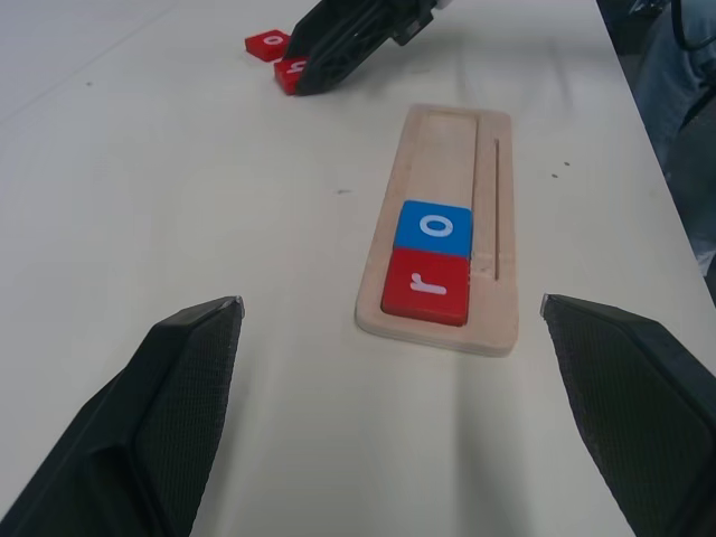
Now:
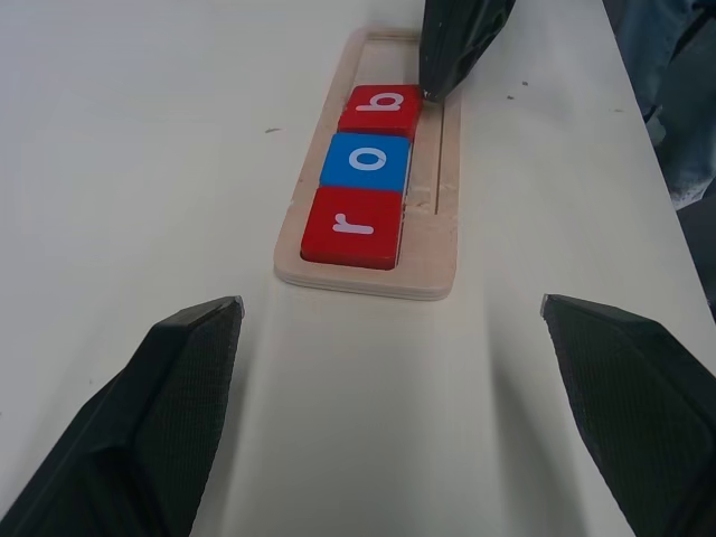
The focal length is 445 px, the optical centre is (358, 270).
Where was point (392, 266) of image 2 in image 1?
[462, 324]
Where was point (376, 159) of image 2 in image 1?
[444, 226]
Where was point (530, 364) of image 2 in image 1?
hidden
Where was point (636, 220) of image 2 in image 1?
[672, 295]
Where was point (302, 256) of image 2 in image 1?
[383, 309]
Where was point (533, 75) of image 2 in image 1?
[574, 157]
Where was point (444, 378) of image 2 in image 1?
[510, 427]
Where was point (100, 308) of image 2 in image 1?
hidden
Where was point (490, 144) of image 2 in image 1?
[539, 218]
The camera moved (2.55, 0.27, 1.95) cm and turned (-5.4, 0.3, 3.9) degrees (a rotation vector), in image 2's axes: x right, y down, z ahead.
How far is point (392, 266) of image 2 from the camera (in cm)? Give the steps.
Match in image 1: (462, 324)
Lens distortion: small
Corrected for the turn = (462, 324) rotated by (5.4, -0.3, -3.9) degrees = (461, 275)
Disparity in x = 461 - 392 = 69 px
Pixels from centre = 461 - 358 = 103 px
Depth = (focal length * move right - pixels from centre * move ahead) / disparity = (445 * 2.55 - 103 * 1.95) / 69 = (1134.75 - 200.85) / 69 = 933.9 / 69 = 13.5 cm
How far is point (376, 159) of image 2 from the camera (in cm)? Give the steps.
Match in image 1: (444, 226)
Lens distortion: small
Corrected for the turn = (444, 226) rotated by (5.4, -0.3, -3.9) degrees = (438, 177)
Disparity in x = 438 - 376 = 62 px
Pixels from centre = 438 - 358 = 80 px
Depth = (focal length * move right - pixels from centre * move ahead) / disparity = (445 * 2.55 - 80 * 1.95) / 62 = (1134.75 - 156) / 62 = 978.75 / 62 = 15.8 cm
